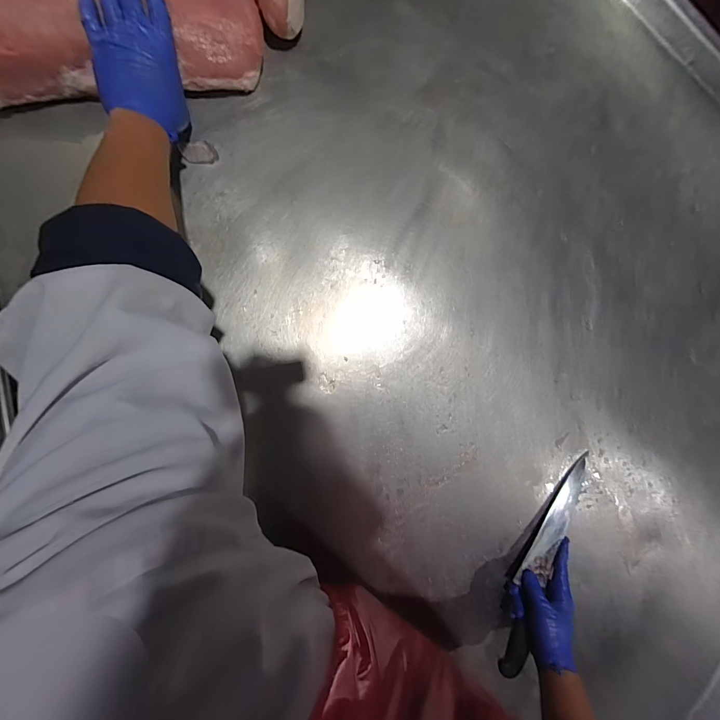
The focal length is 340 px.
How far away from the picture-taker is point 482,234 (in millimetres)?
532

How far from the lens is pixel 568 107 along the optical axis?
1.764 ft

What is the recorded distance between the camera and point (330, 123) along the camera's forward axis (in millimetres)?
480

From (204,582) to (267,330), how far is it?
362mm

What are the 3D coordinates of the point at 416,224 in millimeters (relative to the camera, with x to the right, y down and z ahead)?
(86, -207, 517)

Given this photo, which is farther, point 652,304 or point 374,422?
point 652,304

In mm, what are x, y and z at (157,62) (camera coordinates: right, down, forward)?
(-228, -334, 382)

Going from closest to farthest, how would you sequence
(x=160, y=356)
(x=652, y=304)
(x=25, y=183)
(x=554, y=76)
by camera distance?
1. (x=160, y=356)
2. (x=25, y=183)
3. (x=554, y=76)
4. (x=652, y=304)

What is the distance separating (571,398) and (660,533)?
0.313 m

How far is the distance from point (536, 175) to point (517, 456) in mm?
453

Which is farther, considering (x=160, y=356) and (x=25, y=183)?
(x=25, y=183)

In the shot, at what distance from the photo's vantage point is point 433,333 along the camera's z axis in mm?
526

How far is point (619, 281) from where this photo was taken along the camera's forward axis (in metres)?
0.573

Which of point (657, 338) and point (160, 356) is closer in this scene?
point (160, 356)

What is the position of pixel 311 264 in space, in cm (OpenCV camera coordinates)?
(-7.0, -14.0, 49.8)

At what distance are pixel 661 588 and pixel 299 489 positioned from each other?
0.688 m

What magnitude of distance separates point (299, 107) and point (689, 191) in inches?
25.59

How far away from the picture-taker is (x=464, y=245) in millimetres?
529

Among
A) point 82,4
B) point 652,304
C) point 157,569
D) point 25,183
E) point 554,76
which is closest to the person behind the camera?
point 157,569

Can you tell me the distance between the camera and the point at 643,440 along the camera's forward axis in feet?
1.941

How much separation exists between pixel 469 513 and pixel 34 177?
798 mm

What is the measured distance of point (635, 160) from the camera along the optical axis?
555mm

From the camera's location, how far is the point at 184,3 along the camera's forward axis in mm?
391
